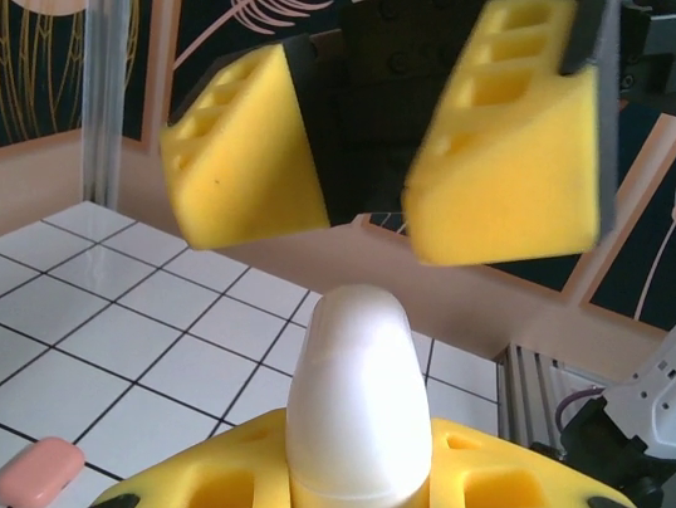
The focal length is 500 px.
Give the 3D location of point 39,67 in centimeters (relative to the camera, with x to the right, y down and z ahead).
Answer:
(-39.6, -24.8, 66.5)

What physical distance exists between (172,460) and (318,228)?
97mm

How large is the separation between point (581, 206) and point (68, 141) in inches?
32.68

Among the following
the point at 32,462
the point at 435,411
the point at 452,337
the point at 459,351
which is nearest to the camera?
the point at 32,462

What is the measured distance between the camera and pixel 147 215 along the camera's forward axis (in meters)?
0.862

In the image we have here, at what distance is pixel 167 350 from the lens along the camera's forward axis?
57.3 cm

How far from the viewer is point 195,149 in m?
0.120

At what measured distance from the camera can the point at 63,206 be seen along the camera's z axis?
2.631 ft

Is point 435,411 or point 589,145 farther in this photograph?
point 435,411

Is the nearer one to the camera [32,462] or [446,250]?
[446,250]

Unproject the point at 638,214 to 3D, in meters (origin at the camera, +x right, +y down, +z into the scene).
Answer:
(0.411, -0.054, 0.667)

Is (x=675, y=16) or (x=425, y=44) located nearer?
(x=425, y=44)

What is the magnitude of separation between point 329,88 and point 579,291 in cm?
67.7

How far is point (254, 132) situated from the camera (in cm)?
13.0

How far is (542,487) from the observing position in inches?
2.53

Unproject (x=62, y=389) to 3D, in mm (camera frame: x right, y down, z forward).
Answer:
(-270, 133, 487)

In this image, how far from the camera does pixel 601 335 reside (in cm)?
74.6

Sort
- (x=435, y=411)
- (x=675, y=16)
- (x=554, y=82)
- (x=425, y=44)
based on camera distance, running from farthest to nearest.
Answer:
(x=435, y=411), (x=675, y=16), (x=425, y=44), (x=554, y=82)

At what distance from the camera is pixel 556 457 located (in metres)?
0.572

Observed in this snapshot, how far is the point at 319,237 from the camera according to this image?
79.7 centimetres

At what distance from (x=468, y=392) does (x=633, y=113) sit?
416 millimetres

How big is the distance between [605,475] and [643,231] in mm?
388

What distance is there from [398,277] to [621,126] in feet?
1.221
